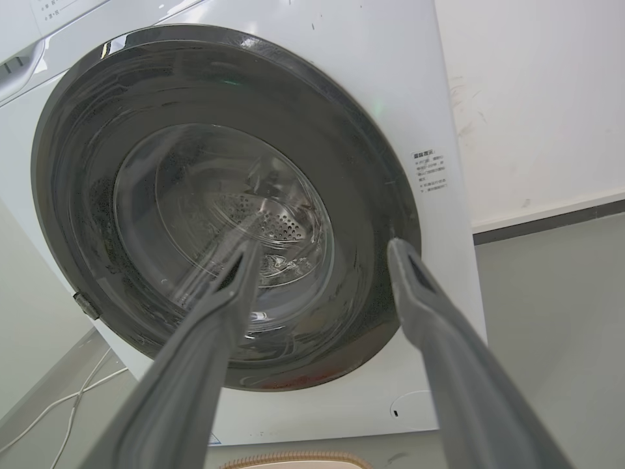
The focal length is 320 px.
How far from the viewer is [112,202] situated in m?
0.434

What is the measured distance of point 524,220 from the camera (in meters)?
0.954

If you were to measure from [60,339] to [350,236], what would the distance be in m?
1.322

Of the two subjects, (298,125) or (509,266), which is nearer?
(298,125)

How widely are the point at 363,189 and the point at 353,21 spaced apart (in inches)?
6.13

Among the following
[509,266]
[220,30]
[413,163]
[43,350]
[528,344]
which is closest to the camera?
[220,30]

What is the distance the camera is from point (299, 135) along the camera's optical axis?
0.321 metres

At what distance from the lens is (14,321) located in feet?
3.422

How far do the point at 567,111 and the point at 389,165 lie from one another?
0.803m

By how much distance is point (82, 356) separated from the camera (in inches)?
49.00

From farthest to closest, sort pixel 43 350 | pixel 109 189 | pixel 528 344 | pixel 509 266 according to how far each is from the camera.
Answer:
pixel 43 350 > pixel 509 266 > pixel 528 344 > pixel 109 189

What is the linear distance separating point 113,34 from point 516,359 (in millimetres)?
845

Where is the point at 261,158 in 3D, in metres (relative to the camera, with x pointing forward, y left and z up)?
(0.391, 0.062, 0.092)

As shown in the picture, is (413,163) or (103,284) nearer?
(413,163)

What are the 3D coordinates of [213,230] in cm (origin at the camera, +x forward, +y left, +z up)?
(47.6, 14.5, 0.7)

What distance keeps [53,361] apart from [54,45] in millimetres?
1209

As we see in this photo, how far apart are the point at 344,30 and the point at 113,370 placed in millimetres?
1314

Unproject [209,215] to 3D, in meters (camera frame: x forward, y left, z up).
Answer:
(0.464, 0.147, 0.028)

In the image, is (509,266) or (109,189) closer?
(109,189)

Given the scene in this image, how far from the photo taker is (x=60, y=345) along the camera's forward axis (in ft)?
3.865

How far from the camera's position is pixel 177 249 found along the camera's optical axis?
1.628 ft

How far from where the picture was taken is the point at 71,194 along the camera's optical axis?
0.412 meters

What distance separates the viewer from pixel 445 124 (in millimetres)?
323
